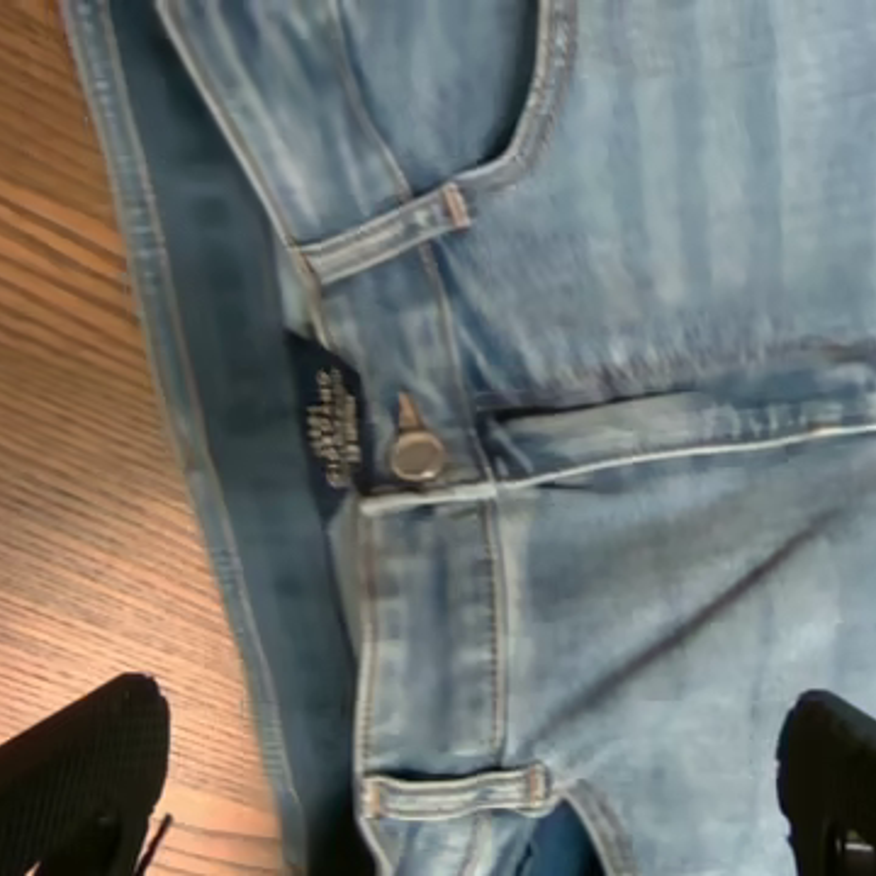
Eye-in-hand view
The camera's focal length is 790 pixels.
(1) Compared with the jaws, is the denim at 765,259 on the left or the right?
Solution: It's right for the denim at 765,259.
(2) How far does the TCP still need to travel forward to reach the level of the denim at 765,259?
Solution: Roughly 17.5cm ahead of the tips.
